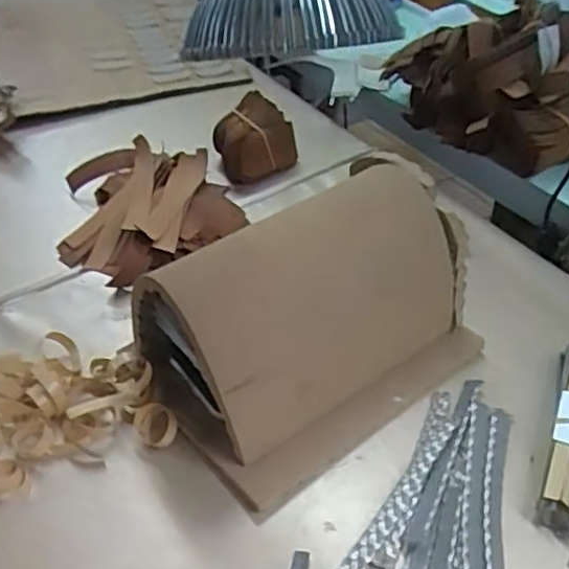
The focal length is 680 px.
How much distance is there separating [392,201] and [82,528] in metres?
0.275

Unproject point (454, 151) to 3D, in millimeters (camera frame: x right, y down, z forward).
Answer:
(152, -119, 611)

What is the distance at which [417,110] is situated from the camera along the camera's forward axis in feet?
2.012

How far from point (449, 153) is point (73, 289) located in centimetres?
34.5

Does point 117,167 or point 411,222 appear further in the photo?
point 117,167

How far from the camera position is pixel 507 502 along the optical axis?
39.5 cm

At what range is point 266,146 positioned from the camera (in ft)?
2.059

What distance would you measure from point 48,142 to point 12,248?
15.5 cm

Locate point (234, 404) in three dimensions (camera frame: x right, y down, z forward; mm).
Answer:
(-28, 67, 380)

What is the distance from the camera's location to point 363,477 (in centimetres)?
40.9

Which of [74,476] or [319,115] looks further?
[319,115]

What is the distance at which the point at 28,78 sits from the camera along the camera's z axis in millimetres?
821

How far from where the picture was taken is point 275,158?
65.9 centimetres

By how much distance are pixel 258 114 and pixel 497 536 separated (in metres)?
0.422

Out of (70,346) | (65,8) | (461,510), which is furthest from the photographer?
(65,8)

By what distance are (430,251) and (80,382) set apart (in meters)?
0.251

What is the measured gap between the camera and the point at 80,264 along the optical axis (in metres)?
0.558

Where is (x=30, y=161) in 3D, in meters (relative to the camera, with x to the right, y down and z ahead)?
(-0.247, -0.119, 0.681)

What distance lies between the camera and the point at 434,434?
0.422 meters

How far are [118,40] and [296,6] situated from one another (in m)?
0.646

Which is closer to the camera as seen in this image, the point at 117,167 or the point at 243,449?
the point at 243,449

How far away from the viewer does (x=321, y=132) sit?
0.707 m

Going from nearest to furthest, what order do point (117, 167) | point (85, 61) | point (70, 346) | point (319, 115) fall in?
point (70, 346) < point (117, 167) < point (319, 115) < point (85, 61)
